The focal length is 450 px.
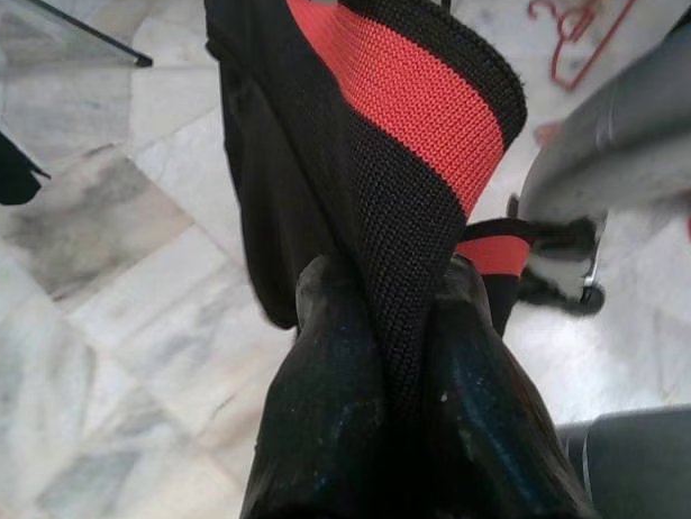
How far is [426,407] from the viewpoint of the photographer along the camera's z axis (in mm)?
57

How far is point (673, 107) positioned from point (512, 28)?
2.597ft

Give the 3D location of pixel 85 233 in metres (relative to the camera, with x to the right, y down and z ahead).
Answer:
(-0.521, -0.053, 0.907)

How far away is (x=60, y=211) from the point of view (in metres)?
0.928

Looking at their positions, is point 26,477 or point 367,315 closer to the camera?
point 367,315

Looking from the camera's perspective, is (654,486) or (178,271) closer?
(654,486)

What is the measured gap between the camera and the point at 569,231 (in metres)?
0.435

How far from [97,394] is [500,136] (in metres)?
0.917

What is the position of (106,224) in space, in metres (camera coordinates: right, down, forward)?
(-0.480, -0.071, 0.907)

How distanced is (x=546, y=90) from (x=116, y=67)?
3.054ft

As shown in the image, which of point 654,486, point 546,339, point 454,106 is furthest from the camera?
point 546,339

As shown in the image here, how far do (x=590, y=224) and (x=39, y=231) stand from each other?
0.989m

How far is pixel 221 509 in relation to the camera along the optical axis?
72.7cm

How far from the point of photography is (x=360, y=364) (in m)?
0.058

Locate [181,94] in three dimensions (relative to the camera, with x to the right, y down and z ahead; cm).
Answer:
(-35.5, -35.7, 97.8)

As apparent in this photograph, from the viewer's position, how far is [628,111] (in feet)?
0.975

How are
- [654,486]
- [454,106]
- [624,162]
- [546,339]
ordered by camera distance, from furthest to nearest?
[546,339], [624,162], [654,486], [454,106]

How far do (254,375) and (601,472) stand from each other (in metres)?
0.636

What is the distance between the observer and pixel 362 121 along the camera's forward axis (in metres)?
0.070

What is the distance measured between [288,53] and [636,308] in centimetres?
82.2

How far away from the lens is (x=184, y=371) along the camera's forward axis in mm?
803

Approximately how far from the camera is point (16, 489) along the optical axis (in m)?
0.781
